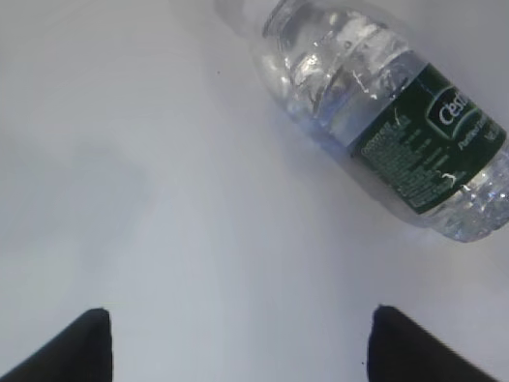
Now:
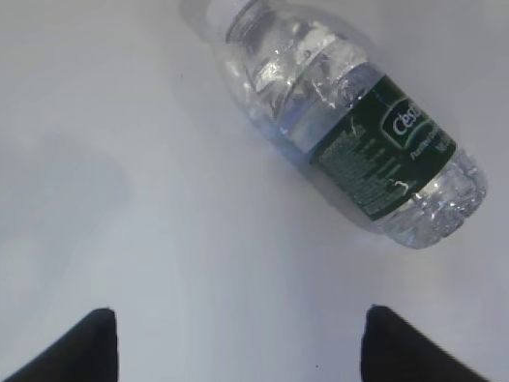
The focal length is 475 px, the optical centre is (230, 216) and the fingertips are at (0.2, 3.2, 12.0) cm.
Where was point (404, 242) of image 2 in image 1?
[452, 235]
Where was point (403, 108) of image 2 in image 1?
[449, 97]
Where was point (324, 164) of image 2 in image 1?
[366, 157]
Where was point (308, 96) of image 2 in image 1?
[348, 88]
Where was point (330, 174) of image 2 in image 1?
[373, 167]
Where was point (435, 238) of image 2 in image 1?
[486, 231]
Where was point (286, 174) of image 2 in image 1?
[326, 168]
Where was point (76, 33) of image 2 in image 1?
[115, 34]
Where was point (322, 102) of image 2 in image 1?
[364, 94]
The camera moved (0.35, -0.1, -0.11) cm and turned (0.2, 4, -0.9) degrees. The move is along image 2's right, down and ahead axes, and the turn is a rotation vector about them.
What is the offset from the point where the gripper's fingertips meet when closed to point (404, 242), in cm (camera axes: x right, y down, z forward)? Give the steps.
Match in image 1: (452, 235)
Lens distortion: small
With the camera's turn undone = (452, 235) rotated by (-0.2, -4, 0.9) degrees = (413, 239)
Disparity in x = 413 − 404 = 9 px, too small to triangulate
Depth ≈ 26.3 cm
Right of the camera = (x − centre x) × depth / focal length = (404 − 230) × 26.3 / 475 = 9.6 cm
Down from the camera = (y − centre y) × depth / focal length = (242 − 216) × 26.3 / 475 = 1.4 cm
From the fingertips = (right, down, depth) − fingertips = (9.6, 1.4, 26.3) − (0.2, 3.2, 12.0) = (9.4, -1.8, 14.3) cm
Between the fingers? no
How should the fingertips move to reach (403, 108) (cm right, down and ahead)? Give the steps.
Match in image 1: (449, 97)
Lens distortion: small
With the camera's turn undone = (449, 97) rotated by (-0.2, -4, 0.9) degrees = (412, 105)
Disparity in x = 412 − 403 = 9 px, too small to triangulate
Depth ≈ 23.9 cm
Right of the camera = (x − centre x) × depth / focal length = (403 − 230) × 23.9 / 475 = 8.7 cm
Down from the camera = (y − centre y) × depth / focal length = (108 − 216) × 23.9 / 475 = -5.4 cm
From the fingertips = (right, down, depth) − fingertips = (8.7, -5.4, 23.9) − (0.2, 3.2, 12.0) = (8.5, -8.6, 11.9) cm
Between the fingers? no
